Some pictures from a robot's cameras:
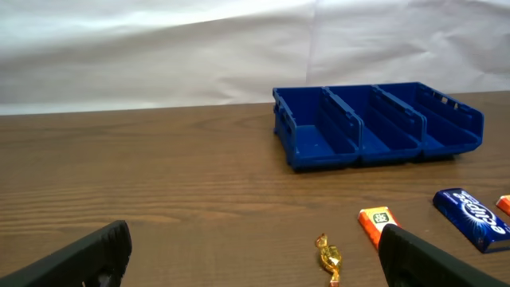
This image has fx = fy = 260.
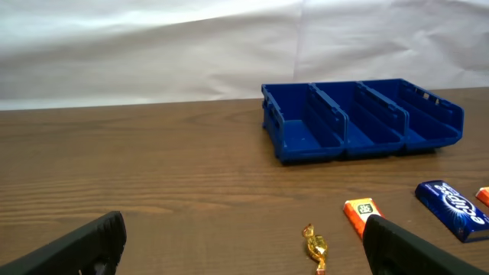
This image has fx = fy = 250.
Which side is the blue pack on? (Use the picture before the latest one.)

Right

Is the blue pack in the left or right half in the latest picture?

Right

